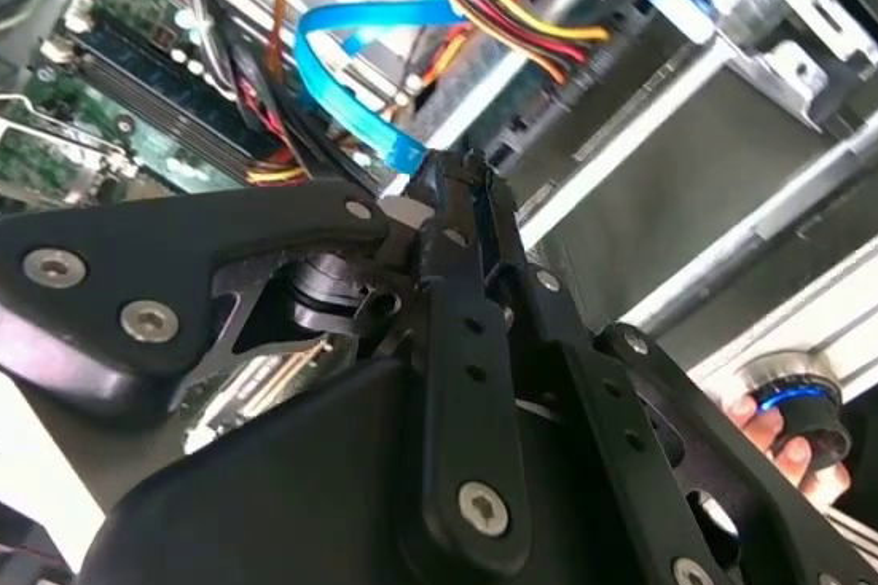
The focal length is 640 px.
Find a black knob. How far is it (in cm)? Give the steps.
Position in the image: (807, 400)
Opposite edges: (790, 377), (820, 467)
Apparent span = sqrt((820 - 790)^2 + (467 - 377)^2) = 95 px
Actual span ≈ 5.9 cm
Distance from the camera = focal length * actual span / apparent span = 640 * 5.9 / 95 = 39.7 cm
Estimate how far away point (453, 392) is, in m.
0.076
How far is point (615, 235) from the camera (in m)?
0.270
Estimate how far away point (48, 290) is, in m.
0.066
